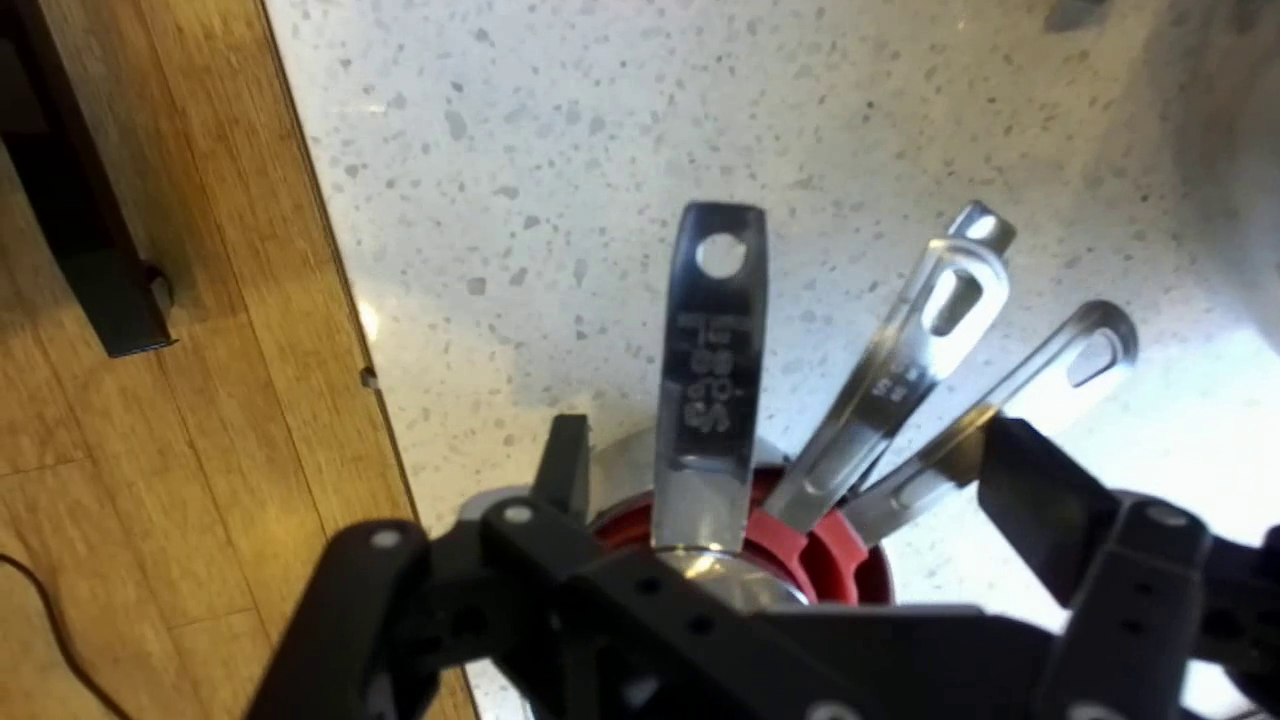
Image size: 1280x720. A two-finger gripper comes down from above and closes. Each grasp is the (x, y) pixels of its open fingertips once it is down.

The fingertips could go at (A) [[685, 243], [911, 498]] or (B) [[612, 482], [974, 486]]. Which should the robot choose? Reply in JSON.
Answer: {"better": "B", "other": "finger_hits_object"}

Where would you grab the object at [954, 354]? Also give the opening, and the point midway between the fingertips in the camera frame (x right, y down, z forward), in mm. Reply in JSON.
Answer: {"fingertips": [[621, 376], [979, 384]], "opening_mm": 90, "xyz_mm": [39, 4, 176]}

